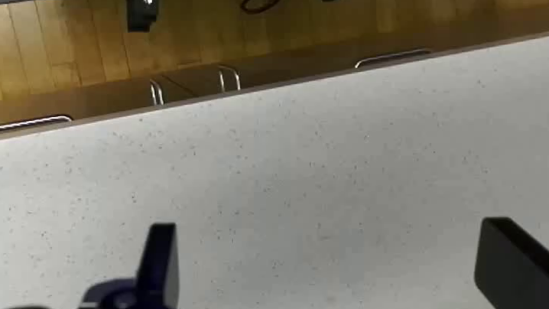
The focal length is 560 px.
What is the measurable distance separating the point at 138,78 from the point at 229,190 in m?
0.851

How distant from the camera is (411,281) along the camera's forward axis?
0.620 m

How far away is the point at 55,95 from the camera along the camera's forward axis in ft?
3.887

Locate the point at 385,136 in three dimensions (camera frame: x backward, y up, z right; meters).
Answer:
(-0.573, 0.017, 0.110)

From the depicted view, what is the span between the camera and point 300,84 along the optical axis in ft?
1.751

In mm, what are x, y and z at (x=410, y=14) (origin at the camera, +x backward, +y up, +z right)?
(-1487, 356, 345)

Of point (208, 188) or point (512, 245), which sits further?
point (208, 188)

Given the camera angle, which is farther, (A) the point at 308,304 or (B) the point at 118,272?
(A) the point at 308,304

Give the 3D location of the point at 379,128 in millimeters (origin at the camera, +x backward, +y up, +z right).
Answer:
(-569, 26, 103)

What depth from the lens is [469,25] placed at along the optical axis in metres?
1.444

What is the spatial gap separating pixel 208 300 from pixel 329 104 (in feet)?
0.747

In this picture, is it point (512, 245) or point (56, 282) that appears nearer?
point (512, 245)

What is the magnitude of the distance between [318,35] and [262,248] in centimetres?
95.9

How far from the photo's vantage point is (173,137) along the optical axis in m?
0.505

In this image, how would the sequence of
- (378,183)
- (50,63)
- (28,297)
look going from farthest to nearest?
1. (50,63)
2. (378,183)
3. (28,297)

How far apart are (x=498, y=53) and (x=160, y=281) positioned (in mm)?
550

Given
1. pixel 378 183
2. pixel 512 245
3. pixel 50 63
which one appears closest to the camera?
pixel 512 245

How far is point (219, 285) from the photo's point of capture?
21.64 inches

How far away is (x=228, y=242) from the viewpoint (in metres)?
0.543

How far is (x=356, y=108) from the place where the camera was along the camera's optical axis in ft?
1.826

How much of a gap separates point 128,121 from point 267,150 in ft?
0.438

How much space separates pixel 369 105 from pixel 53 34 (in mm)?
924

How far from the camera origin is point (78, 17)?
4.074 feet
